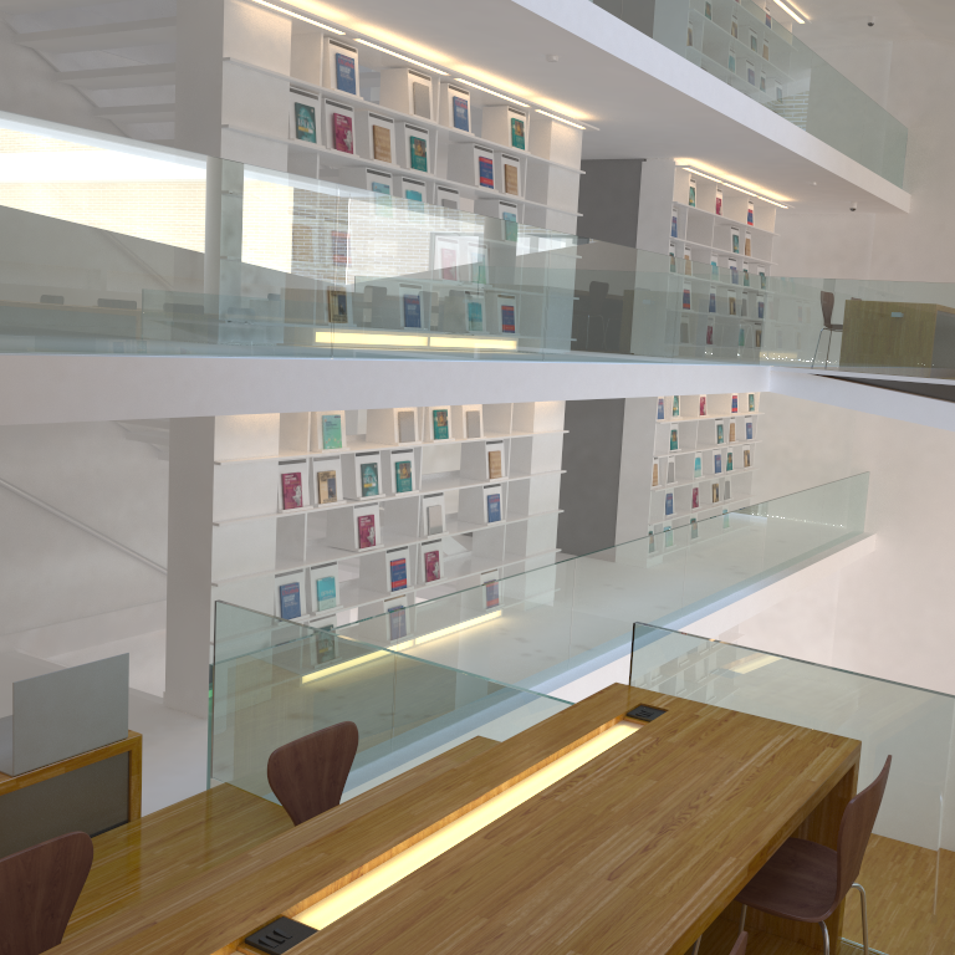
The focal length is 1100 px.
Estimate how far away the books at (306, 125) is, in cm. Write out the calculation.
Edges: (304, 104), (306, 141)
Actual span ~ 20.5 cm
Span in the image = sqrt((306 - 304)**2 + (141 - 104)**2) = 37 px
Distance from the camera = focal length * actual span / span in the image = 1100 * 20.5 / 37 = 609.5 cm
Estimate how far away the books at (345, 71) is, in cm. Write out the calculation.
Edges: (345, 54), (346, 92)
Actual span ~ 21.4 cm
Span in the image = sqrt((346 - 345)**2 + (92 - 54)**2) = 38 px
Distance from the camera = focal length * actual span / span in the image = 1100 * 21.4 / 38 = 619.5 cm
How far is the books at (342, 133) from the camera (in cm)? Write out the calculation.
Edges: (342, 113), (343, 151)
Actual span ~ 22.0 cm
Span in the image = sqrt((343 - 342)**2 + (151 - 113)**2) = 38 px
Distance from the camera = focal length * actual span / span in the image = 1100 * 22.0 / 38 = 636.8 cm
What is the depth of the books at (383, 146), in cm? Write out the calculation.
Edges: (381, 125), (382, 161)
Actual span ~ 21.5 cm
Span in the image = sqrt((382 - 381)**2 + (161 - 125)**2) = 36 px
Distance from the camera = focal length * actual span / span in the image = 1100 * 21.5 / 36 = 656.9 cm
